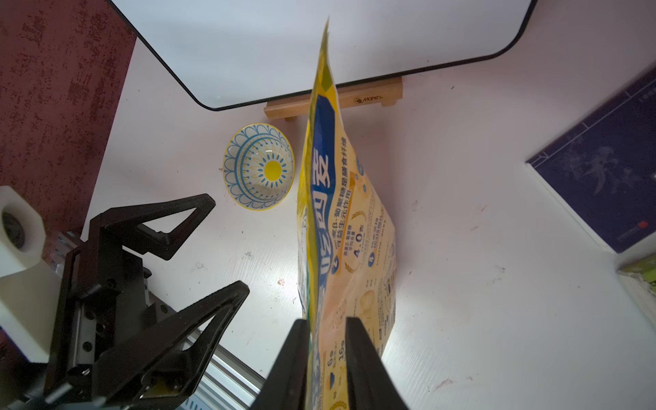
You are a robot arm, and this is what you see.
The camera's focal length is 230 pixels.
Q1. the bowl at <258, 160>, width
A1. ~0.110 m.

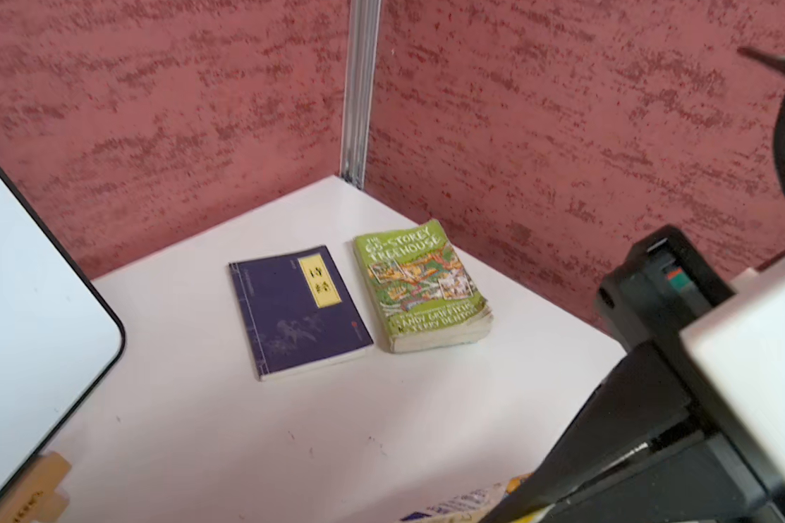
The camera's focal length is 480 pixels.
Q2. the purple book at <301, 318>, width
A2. ~0.128 m.

